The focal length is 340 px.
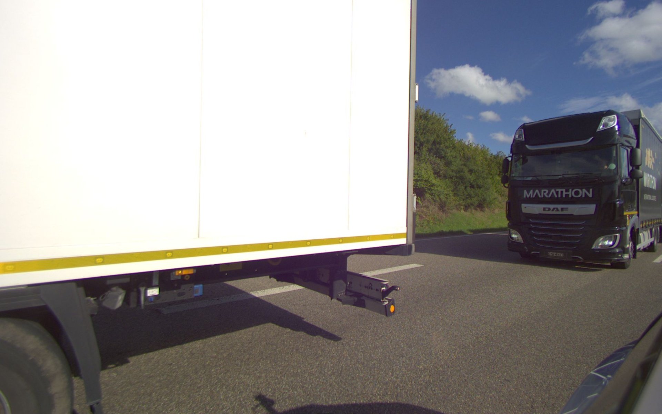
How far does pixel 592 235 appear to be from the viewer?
789cm

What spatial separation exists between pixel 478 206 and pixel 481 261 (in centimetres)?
2543

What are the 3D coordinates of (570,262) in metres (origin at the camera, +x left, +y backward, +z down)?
(-6.37, -8.93, 1.49)

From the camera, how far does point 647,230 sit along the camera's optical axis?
33.2ft

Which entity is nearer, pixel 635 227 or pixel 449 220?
pixel 635 227

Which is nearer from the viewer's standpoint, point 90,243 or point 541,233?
point 90,243

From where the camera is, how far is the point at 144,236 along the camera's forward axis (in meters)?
1.81

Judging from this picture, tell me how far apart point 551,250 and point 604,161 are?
7.93 ft

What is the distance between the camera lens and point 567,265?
851 centimetres

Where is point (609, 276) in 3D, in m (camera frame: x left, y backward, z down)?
(-5.95, -7.19, 1.49)

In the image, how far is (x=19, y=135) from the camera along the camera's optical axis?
148 centimetres

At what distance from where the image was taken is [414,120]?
129 inches

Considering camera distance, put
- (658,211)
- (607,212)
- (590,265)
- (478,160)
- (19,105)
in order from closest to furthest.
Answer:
(19,105) → (607,212) → (590,265) → (658,211) → (478,160)

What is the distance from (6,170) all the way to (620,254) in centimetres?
1013

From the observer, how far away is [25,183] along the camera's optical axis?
1.51 meters

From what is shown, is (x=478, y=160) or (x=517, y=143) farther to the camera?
(x=478, y=160)

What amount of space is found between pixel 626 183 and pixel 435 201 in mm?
19379

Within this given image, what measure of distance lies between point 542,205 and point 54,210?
9798mm

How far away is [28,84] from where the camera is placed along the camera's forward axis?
150 centimetres

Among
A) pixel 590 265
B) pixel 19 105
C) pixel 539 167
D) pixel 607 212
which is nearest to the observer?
pixel 19 105

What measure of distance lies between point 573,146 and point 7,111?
1022 cm

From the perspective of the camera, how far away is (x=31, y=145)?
59.5 inches

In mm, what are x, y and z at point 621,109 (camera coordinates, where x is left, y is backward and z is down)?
(-7972, -9259, -2436)
